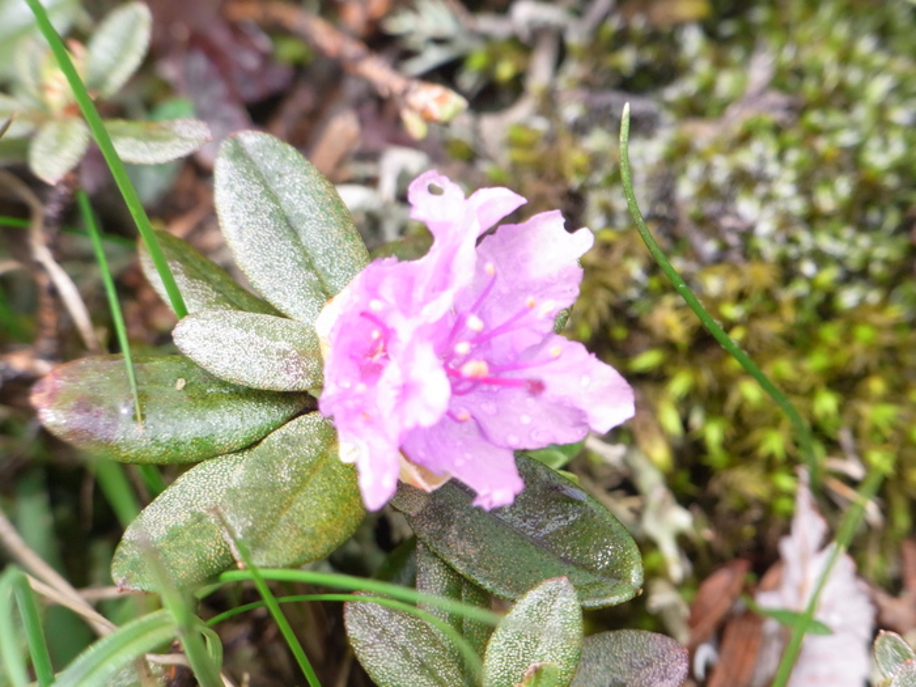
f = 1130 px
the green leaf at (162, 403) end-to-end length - 2.1 cm.
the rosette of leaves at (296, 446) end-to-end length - 5.4 cm.
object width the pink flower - 2.5 cm.
